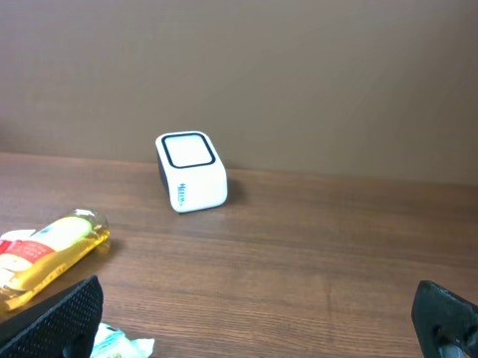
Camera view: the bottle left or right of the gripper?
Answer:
left
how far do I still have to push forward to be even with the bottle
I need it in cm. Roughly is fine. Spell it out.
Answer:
seventeen centimetres
